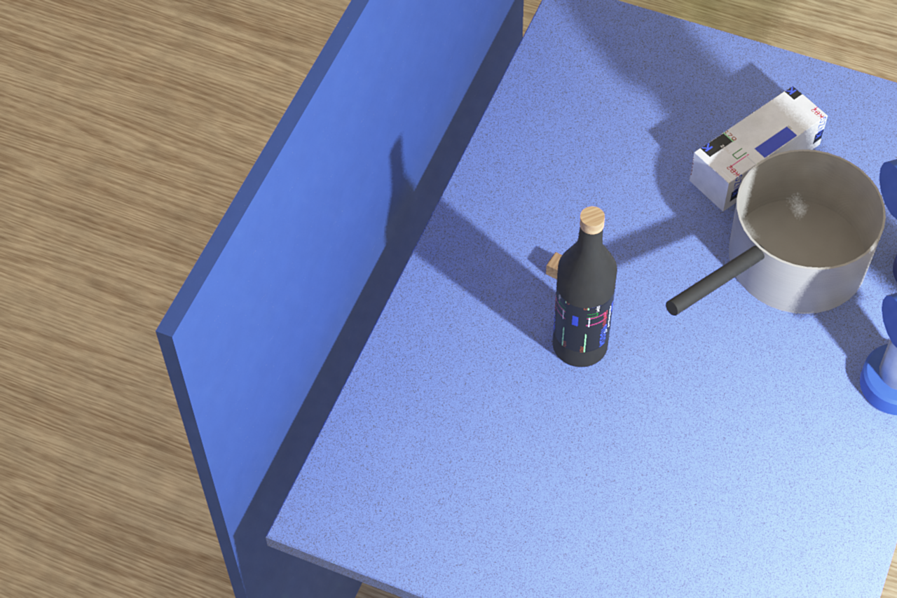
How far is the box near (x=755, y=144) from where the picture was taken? 2.46m
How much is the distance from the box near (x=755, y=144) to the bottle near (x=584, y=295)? 0.43m
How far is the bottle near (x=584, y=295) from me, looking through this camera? 2.20m
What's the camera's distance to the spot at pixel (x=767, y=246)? 2.45m
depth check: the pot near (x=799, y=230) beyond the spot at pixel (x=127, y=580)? no
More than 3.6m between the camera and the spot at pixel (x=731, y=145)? no
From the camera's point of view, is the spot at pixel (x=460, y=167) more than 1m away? yes
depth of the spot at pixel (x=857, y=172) 2.39m
